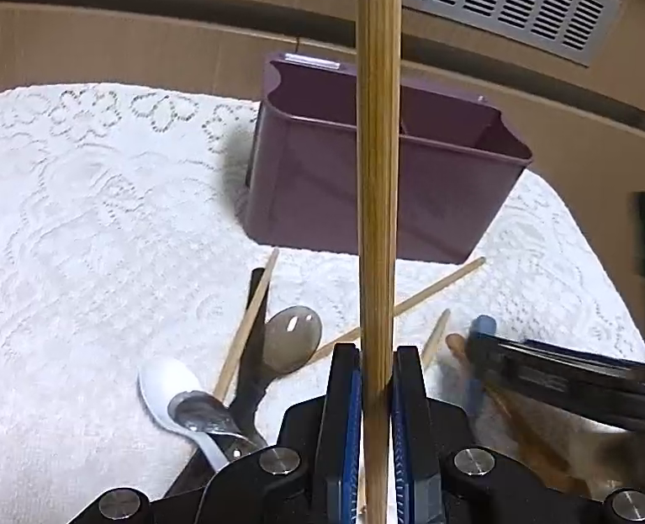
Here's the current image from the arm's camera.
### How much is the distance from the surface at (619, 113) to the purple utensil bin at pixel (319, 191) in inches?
15.9

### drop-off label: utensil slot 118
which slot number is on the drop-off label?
The drop-off label says utensil slot 118.

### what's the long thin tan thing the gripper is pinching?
a wooden chopstick

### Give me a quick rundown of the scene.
A black gripper is working over a table covered with a white lace-patterned cloth. Spoons and other utensils are scattered on the cloth, with an open divided container standing behind them. Another dark gripper-like tool is partly visible at the right.

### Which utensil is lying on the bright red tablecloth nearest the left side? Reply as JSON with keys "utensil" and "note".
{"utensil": "white spoon", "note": "the tablecloth is white, not red"}

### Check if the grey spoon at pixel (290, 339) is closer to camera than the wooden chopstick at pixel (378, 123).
No.

